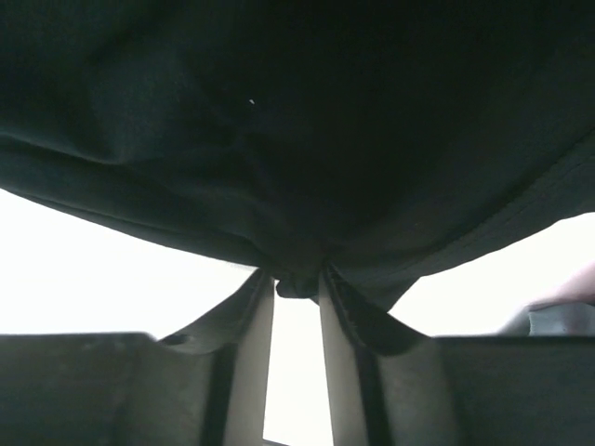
> Roughly how far is the spot at (199,255) from the spot at (271,265) in the actual scene? [m] Answer in a sentence.
The real-world distance between the spot at (199,255) and the spot at (271,265) is approximately 0.028 m.
> What's the camera's distance to the spot at (282,227)? [m] Answer in a sentence.
The photo places the spot at (282,227) at a depth of 0.128 m.
> How far away from the viewer does the spot at (12,198) sit? [m] Answer in a sentence.
The spot at (12,198) lies at roughly 0.115 m from the camera.
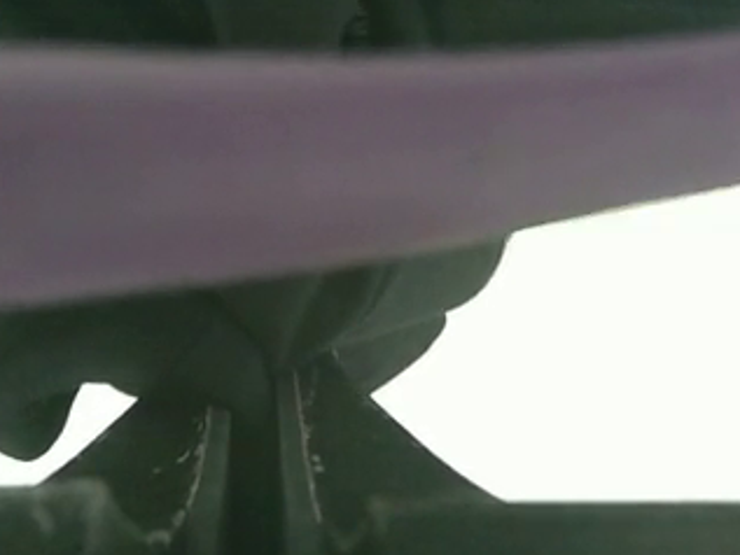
> Roughly how far is the spot at (241,383) from the spot at (463,448) in the actual scene? [m] Answer in a sentence.
The real-world distance between the spot at (241,383) and the spot at (463,448) is approximately 0.317 m.
> What's the camera's distance to the spot at (463,448)? [m] Answer in a sentence.
The photo places the spot at (463,448) at a depth of 0.409 m.
> How far away from the viewer does the spot at (430,434) sit? [m] Answer in a sentence.
The spot at (430,434) lies at roughly 0.396 m from the camera.
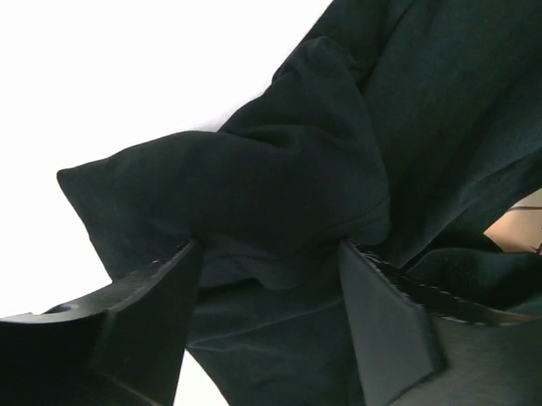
> Roughly how far is the spot at (295,329) from the spot at (85,268) in the actual scene? [m] Answer in a sentence.
The real-world distance between the spot at (295,329) and the spot at (85,268) is approximately 0.161 m.
> What's the camera's distance to the spot at (418,216)? [m] Answer in a sentence.
The photo places the spot at (418,216) at a depth of 0.140 m.
> How far away from the viewer does the spot at (384,380) sit? [m] Answer in a sentence.
The spot at (384,380) lies at roughly 0.089 m from the camera.
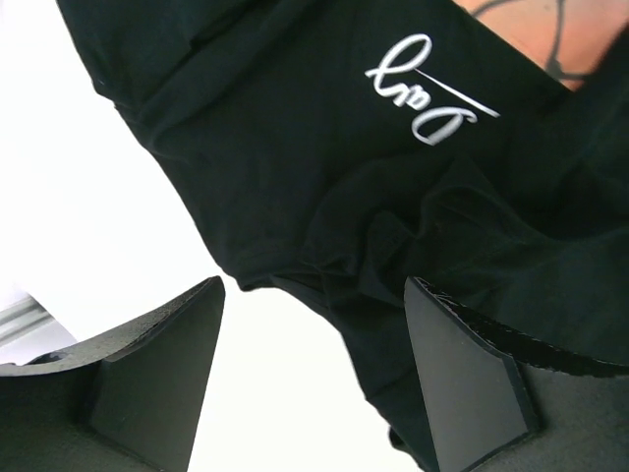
> Roughly how far is the spot at (108,381) from the spot at (275,375) in the actual scene? [m] Answer in a sentence.
The real-world distance between the spot at (108,381) and the spot at (275,375) is approximately 0.248 m.
> What's the camera's distance to the spot at (108,381)? [m] Answer in a sentence.
The photo places the spot at (108,381) at a depth of 0.070 m.
> How far away from the viewer does the spot at (573,362) sit? [m] Answer in a sentence.
The spot at (573,362) lies at roughly 0.070 m from the camera.
